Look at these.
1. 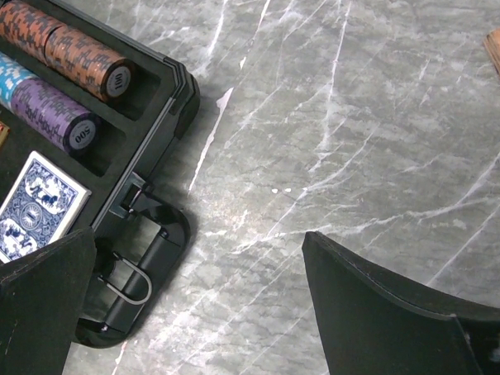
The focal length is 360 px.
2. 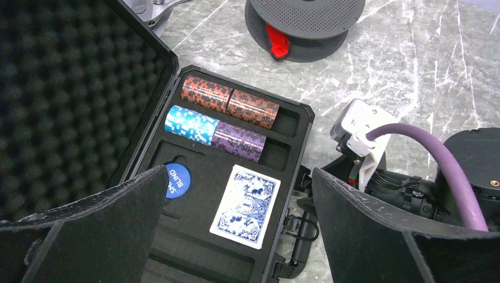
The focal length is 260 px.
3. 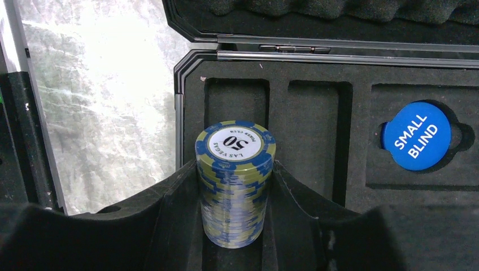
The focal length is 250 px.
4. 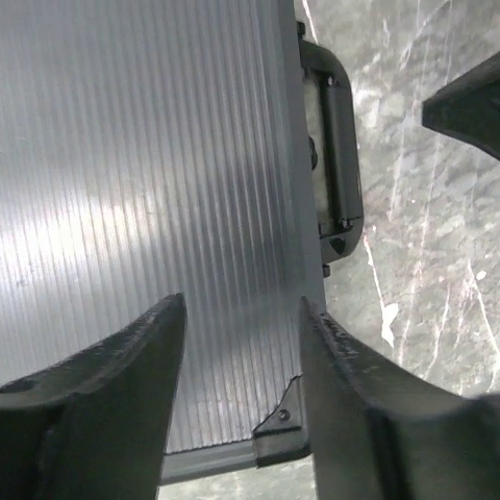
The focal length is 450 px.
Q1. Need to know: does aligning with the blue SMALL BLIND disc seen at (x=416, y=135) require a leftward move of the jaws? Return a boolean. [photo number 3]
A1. false

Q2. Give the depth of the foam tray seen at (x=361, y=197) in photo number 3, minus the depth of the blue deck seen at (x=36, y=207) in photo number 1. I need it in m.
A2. -0.131 m

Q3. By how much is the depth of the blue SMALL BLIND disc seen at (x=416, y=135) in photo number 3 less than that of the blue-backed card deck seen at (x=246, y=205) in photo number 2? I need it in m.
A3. 0.154 m

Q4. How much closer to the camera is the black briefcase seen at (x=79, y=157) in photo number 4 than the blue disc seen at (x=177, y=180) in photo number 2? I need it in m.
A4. 0.128 m

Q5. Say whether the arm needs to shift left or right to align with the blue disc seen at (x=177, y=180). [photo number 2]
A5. left

